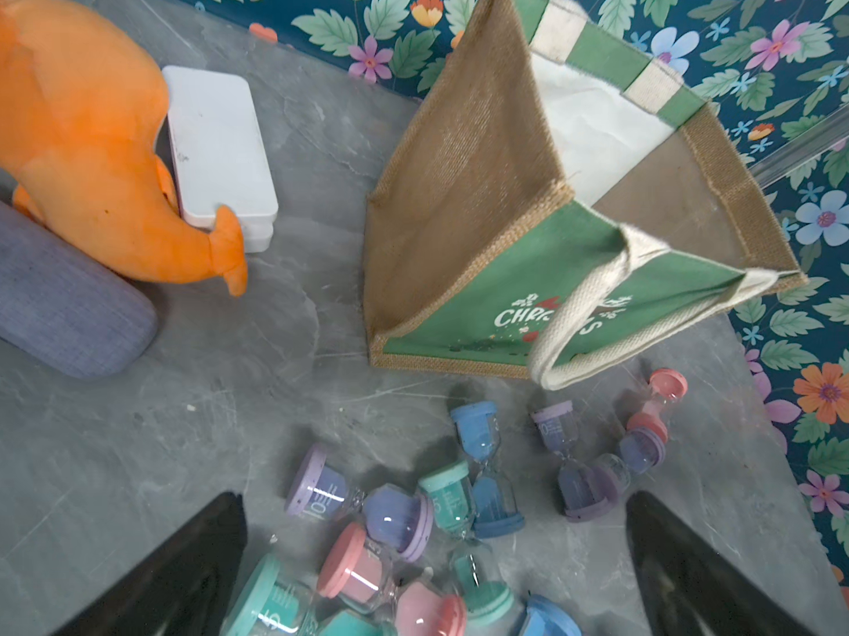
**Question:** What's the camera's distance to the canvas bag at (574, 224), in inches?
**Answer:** 7.5 in

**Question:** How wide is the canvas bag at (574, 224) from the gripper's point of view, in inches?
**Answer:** 11.2 in

